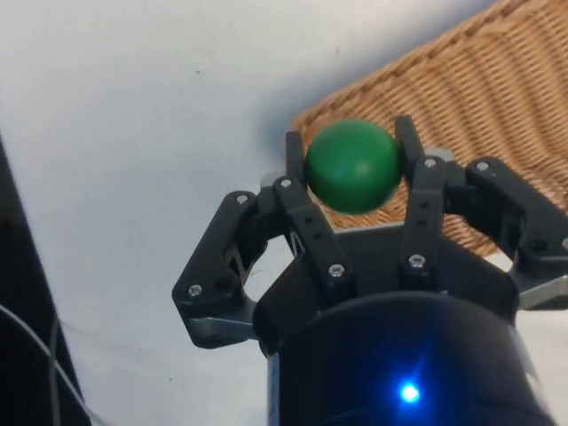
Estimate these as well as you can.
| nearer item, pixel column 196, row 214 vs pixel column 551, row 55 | pixel column 551, row 55 |
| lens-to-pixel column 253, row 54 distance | 0.431 m |
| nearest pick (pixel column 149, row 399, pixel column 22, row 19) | pixel column 22, row 19 |
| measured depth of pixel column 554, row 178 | 0.451 m |
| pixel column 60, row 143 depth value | 0.493 m |
